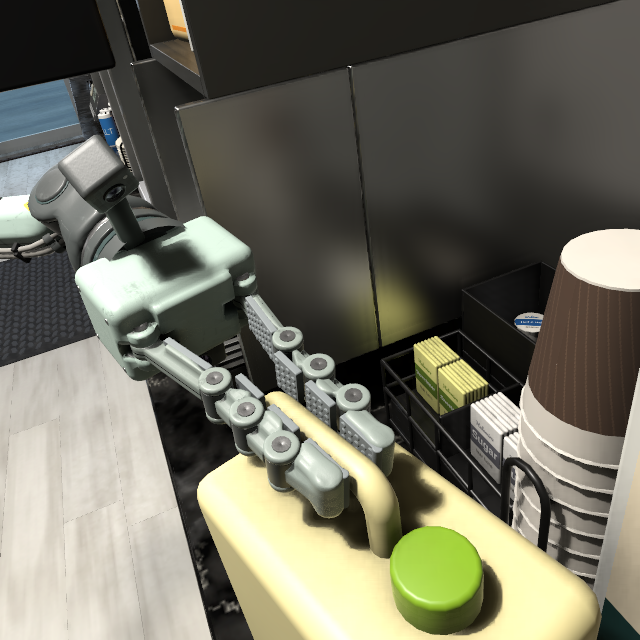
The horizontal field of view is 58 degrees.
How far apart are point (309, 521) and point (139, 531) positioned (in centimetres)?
160.0

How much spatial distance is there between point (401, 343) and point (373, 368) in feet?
0.191

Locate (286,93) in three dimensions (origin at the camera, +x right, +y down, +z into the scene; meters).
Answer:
(-0.025, -0.167, 0.427)

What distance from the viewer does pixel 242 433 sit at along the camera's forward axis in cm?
24.3

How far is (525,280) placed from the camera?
0.597 metres

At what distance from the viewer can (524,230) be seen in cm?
58.4

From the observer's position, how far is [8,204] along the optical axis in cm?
40.1

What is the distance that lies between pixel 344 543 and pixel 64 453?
6.554ft

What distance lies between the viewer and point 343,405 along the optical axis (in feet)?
0.798

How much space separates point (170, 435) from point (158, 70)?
401mm

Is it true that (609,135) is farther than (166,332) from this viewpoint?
Yes

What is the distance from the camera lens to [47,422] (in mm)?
2146

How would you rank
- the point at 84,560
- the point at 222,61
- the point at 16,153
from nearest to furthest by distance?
the point at 222,61, the point at 84,560, the point at 16,153

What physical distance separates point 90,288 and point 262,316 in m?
0.087

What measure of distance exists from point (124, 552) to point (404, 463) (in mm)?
1584

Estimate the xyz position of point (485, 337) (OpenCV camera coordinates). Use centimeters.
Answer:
(16.0, 1.7, 56.0)

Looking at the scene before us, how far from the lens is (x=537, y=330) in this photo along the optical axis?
0.586 m

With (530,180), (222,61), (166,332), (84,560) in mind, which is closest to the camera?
(166,332)

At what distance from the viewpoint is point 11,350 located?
8.491ft

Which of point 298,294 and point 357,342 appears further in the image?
point 357,342

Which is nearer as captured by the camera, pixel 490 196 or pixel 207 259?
pixel 207 259

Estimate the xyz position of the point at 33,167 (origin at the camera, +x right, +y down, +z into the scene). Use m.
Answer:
(-2.501, -1.331, 5.052)

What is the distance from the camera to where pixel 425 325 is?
59.4 cm
